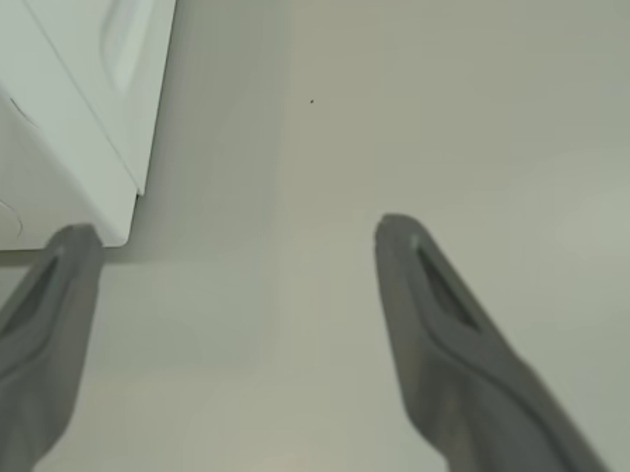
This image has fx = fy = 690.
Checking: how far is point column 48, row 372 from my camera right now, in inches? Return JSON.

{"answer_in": 3.2}

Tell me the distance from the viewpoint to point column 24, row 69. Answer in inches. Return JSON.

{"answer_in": 12.7}

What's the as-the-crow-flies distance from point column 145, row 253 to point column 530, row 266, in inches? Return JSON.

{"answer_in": 10.0}

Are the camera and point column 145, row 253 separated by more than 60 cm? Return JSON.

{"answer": false}

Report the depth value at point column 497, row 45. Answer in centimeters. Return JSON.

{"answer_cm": 53.1}

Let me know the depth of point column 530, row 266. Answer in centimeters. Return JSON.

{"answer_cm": 45.0}

